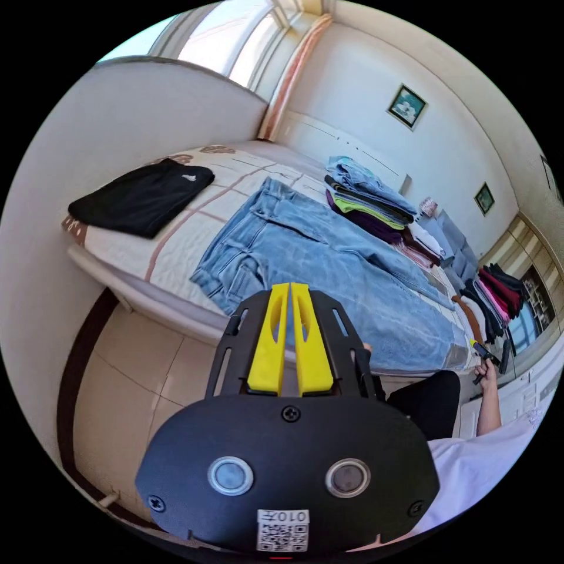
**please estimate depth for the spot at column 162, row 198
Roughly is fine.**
The spot at column 162, row 198 sits about 13 inches away.

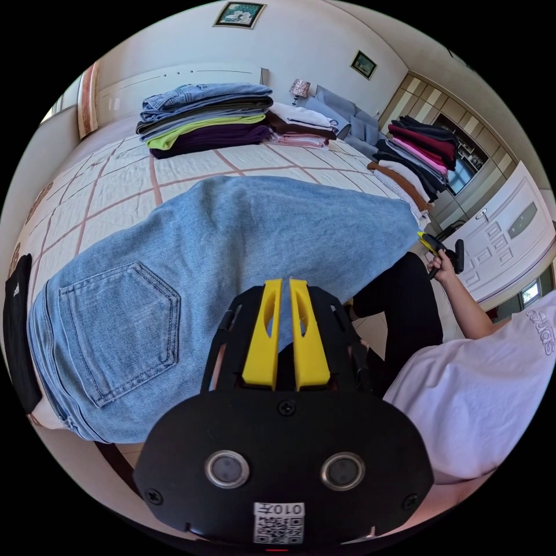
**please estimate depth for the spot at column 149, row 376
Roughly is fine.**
The spot at column 149, row 376 sits about 5 inches away.

